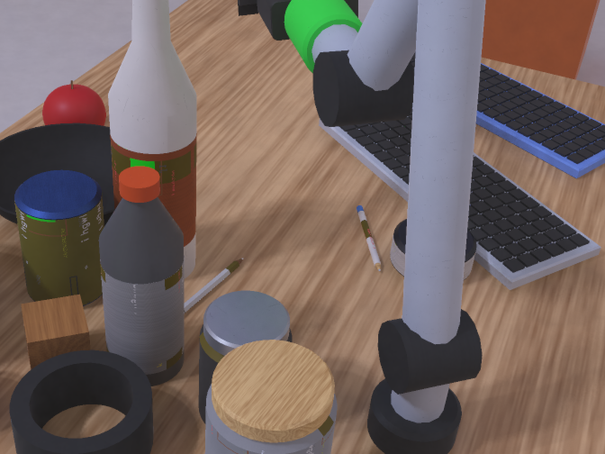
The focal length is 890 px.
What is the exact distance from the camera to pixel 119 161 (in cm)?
78.5

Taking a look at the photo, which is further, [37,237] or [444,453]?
[37,237]

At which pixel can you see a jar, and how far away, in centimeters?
[270,402], 54.7 centimeters

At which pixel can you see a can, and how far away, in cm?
[60, 235], 76.6 cm

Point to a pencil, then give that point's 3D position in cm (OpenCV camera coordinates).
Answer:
[212,285], at (-8.7, 5.6, 85.4)

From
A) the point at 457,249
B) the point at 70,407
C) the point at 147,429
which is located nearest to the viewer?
the point at 457,249

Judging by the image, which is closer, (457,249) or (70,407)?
(457,249)

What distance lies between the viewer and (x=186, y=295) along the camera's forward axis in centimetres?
85.0

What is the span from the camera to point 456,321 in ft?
2.148

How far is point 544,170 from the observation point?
1085 mm

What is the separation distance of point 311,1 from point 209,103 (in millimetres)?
432

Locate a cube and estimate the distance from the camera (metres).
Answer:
[55,328], 0.732 metres

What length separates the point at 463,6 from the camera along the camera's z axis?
0.556m

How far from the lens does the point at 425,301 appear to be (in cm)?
64.0

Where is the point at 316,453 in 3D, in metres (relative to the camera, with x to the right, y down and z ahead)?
(0.009, 0.142, 0.558)

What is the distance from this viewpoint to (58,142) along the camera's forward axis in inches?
39.02

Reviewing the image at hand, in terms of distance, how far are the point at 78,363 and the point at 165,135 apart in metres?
0.203

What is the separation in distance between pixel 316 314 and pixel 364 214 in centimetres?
16.8

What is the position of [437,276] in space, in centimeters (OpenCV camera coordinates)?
(9.6, 3.6, 63.1)

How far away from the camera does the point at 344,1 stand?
757mm

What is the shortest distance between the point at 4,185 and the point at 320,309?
0.364m
